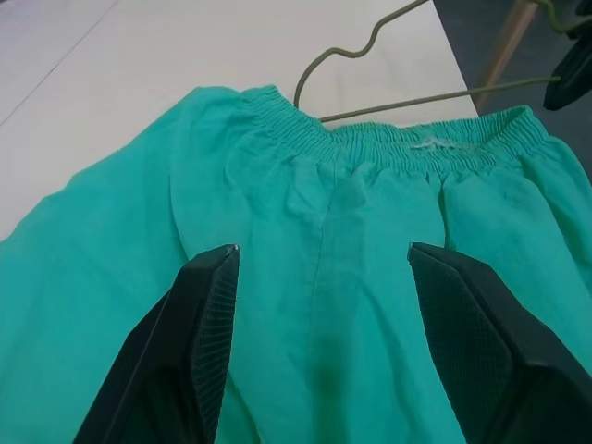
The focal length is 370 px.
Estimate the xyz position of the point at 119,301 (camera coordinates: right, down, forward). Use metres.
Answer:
(-0.084, 0.036, 0.172)

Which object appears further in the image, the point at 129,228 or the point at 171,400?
the point at 129,228

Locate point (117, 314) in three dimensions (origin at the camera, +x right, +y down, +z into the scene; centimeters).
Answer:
(-8.4, 4.2, 16.8)

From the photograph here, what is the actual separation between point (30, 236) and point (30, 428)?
0.304 ft

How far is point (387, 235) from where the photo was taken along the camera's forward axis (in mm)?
188

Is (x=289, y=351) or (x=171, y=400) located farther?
(x=289, y=351)

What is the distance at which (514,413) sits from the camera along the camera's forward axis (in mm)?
62

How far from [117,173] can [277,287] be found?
12.0 centimetres

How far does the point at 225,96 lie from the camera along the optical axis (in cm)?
24.3

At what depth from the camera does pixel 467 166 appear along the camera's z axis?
24.7 centimetres

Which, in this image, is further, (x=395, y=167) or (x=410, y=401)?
(x=395, y=167)

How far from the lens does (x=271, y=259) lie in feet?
0.642

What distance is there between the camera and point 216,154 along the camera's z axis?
228 mm

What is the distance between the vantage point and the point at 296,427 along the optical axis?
0.450 ft

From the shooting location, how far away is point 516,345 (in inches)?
2.37

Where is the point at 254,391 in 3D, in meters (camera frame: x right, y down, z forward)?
(-0.017, 0.065, 0.143)

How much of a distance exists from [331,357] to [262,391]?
0.103ft

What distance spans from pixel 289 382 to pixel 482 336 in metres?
0.098

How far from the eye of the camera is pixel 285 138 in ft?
0.813

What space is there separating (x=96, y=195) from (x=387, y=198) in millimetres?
166

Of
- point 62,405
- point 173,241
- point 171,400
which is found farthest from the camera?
point 173,241

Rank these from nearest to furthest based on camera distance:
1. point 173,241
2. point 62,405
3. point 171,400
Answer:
point 171,400 < point 62,405 < point 173,241

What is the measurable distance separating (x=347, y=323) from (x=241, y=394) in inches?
2.05
